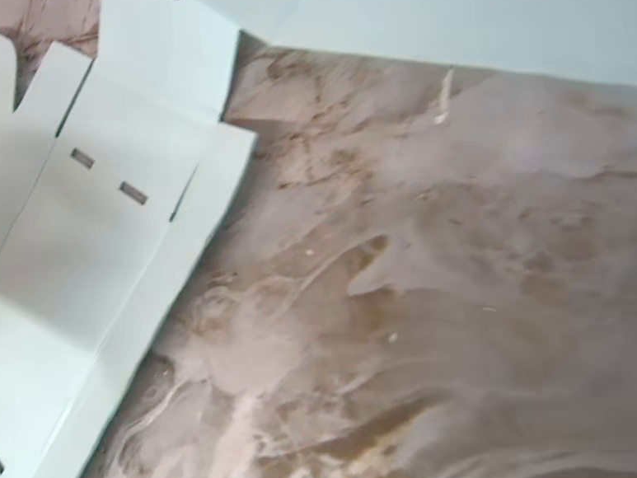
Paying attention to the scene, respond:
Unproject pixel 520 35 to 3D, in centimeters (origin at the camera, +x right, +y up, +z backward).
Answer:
(5.6, 5.8, -19.8)

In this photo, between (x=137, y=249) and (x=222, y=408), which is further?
(x=137, y=249)

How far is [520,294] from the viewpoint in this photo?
18.5 centimetres

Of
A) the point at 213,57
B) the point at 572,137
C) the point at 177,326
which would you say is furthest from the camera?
the point at 213,57

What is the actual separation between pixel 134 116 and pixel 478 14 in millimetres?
147

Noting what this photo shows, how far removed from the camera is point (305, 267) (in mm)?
211

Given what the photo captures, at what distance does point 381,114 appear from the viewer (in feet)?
0.707

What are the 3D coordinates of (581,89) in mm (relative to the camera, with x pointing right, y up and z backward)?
(70, 40, -195)

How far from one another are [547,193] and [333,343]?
74mm

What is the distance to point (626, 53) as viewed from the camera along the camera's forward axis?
185mm

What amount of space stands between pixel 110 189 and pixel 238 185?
0.072m

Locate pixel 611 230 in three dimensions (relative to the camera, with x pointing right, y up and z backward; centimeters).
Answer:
(7.3, 0.2, -18.2)

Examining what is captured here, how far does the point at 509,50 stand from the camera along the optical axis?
196mm

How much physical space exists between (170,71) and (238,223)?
85 millimetres

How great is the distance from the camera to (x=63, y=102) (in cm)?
28.6

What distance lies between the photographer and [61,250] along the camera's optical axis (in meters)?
0.262

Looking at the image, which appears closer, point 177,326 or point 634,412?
point 634,412

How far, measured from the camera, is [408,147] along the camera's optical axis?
20.8 cm

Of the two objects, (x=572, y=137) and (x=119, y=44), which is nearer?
(x=572, y=137)

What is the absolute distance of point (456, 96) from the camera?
207 millimetres

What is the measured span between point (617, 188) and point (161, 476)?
17.2cm

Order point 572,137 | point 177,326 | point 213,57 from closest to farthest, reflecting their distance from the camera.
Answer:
point 572,137 → point 177,326 → point 213,57

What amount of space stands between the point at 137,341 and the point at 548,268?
0.485 feet
